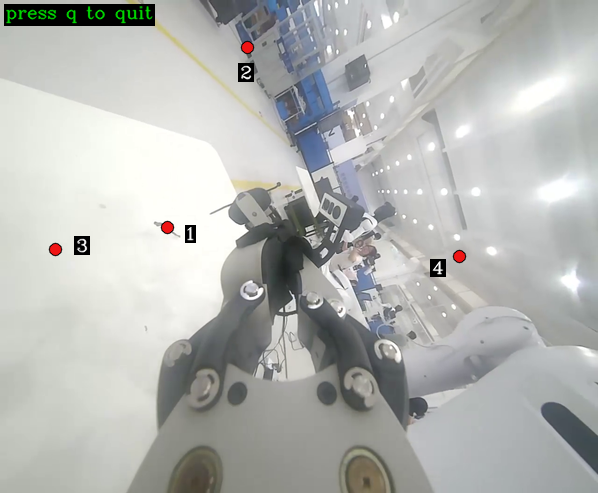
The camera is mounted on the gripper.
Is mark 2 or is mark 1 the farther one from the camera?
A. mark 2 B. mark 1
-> A
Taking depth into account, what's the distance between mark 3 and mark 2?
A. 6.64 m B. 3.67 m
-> A
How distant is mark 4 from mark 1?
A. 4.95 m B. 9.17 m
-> B
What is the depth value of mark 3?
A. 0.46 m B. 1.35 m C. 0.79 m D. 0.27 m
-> D
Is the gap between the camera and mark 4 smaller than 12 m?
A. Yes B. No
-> A
